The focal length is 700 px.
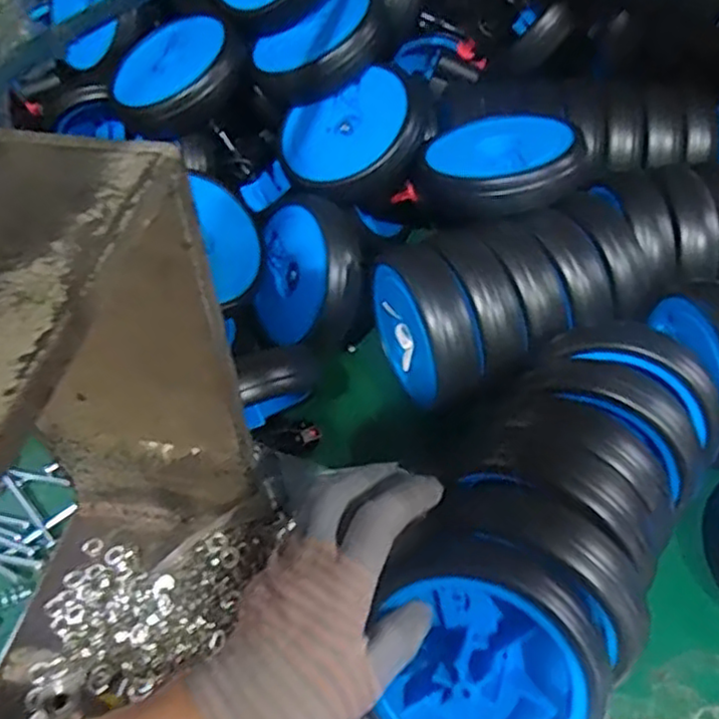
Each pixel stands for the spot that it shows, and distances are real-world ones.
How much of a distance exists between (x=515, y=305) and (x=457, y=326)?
0.158ft

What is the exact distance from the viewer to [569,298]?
520mm

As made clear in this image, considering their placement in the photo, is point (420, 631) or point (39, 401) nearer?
point (39, 401)

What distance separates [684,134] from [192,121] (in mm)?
446

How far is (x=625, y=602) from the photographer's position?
38.0cm

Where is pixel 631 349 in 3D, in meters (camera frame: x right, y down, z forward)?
(0.181, -0.006, 0.469)

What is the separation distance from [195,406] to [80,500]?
0.571ft

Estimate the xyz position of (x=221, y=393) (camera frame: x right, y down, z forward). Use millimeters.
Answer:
(-77, 19, 391)

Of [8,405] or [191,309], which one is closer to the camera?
[8,405]

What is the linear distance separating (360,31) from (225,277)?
0.778 ft

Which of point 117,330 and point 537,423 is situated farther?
point 537,423

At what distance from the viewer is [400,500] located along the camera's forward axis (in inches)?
13.68

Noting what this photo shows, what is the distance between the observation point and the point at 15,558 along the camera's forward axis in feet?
1.64

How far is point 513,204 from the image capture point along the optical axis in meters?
0.52

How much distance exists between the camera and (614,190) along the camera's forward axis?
578 millimetres

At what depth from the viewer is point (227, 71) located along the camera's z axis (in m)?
0.63

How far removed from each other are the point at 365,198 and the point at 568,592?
36.3 cm

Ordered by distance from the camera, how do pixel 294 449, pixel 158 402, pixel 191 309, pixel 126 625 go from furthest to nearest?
1. pixel 294 449
2. pixel 126 625
3. pixel 158 402
4. pixel 191 309

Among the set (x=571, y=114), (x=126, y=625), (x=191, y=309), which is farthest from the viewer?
(x=571, y=114)

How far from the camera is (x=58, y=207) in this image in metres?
0.25

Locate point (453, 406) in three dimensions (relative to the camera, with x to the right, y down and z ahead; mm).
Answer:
(67, 33, 503)

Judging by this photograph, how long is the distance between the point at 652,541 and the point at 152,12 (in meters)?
0.64

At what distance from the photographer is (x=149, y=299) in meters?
0.34
